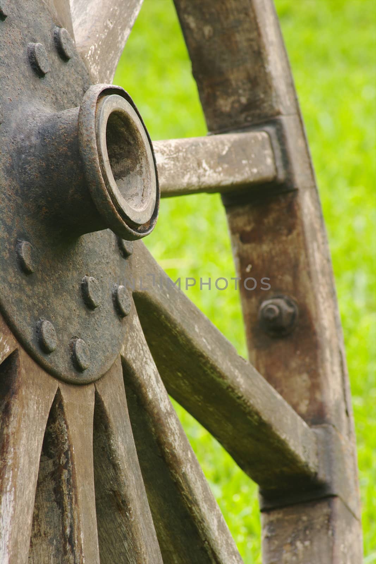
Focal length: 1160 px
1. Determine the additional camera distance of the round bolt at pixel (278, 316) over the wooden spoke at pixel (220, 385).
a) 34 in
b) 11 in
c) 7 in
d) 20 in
c)
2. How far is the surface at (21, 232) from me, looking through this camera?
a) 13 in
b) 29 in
b)
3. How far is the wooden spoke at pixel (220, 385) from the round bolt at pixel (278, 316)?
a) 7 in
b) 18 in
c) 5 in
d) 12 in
a)
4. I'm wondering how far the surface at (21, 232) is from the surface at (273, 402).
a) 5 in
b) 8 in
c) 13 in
c)
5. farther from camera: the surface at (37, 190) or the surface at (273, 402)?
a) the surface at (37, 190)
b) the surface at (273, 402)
b)
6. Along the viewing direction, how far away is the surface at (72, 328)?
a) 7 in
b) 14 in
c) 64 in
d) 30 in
d)
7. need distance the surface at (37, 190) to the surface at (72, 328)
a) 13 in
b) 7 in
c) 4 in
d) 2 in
c)
